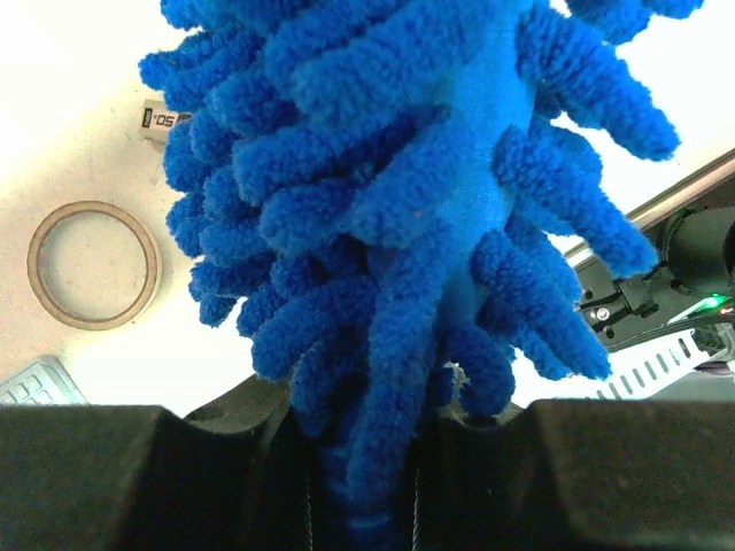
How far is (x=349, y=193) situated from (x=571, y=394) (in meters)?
0.337

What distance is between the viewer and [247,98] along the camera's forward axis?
0.072 meters

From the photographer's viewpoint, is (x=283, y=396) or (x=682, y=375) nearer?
(x=283, y=396)

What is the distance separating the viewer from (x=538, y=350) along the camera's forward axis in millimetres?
89

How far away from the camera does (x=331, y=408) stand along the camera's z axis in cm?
8.5

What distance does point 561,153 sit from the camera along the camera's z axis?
74 mm

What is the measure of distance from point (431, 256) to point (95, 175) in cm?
33.3

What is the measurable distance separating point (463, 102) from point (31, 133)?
14.37 inches

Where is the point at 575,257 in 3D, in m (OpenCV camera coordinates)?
(0.158, -0.013, 0.342)

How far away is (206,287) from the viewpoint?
9.6 cm

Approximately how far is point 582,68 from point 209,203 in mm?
67

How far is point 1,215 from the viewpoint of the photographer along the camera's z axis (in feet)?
1.058

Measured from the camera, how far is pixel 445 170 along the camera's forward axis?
0.067 m

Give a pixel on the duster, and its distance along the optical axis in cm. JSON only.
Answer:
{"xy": [391, 231], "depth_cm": 6.6}

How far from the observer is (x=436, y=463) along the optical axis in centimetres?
7.3

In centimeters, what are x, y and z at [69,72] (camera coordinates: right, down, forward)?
(-21.2, -14.4, 31.8)

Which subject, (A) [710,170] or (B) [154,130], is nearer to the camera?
(B) [154,130]

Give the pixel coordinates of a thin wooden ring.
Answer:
[91, 265]

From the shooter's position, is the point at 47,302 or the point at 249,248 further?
the point at 47,302
